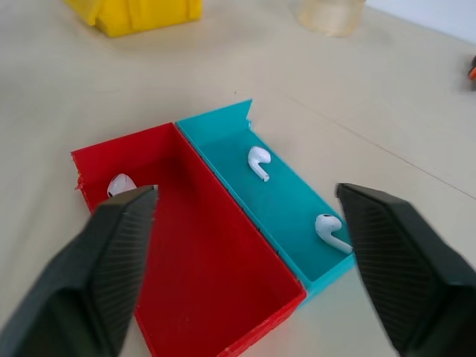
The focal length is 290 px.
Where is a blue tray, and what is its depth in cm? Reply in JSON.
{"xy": [283, 206], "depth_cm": 24.7}
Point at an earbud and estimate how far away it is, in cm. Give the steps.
Position in the image: (258, 155)
Edge pixels: (257, 175), (260, 147)
Size in the image = sqrt((260 - 257)^2 + (175 - 147)^2) = 28 px
Real size ≈ 2.7 cm
Depth = focal length * real size / size in the image = 290 * 2.7 / 28 = 28.0 cm
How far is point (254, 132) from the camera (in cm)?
31.7
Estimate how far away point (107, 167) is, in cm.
23.2
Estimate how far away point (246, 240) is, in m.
0.200
